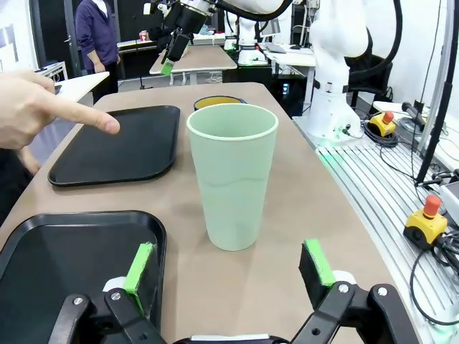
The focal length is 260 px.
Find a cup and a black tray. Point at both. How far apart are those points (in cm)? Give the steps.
Cup: at (222, 163), depth ≈ 22.8 cm
Black tray: at (139, 153), depth ≈ 50.0 cm
Difference in the image plane ≈ 17.7 cm
Depth difference = 50.0 − 22.8 = 27.2 cm
Straight-line distance = √(difference in the image plane² + depth difference²) = √(17.7² + 27.2²) = 32.5 cm
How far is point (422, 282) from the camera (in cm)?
38.2
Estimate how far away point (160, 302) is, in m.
0.240
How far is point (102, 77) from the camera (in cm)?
120.9
